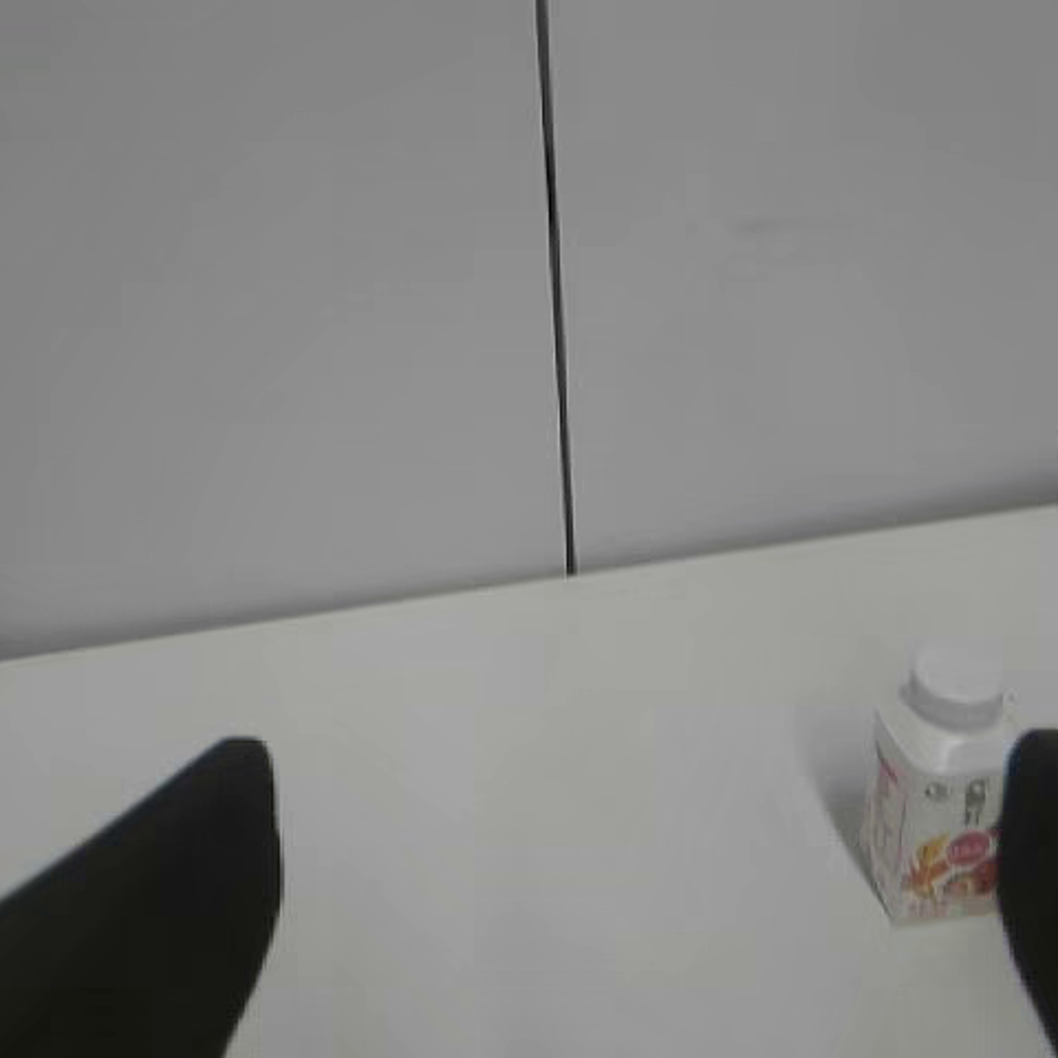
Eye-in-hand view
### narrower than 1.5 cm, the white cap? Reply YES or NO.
NO

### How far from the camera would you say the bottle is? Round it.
Around 42 cm

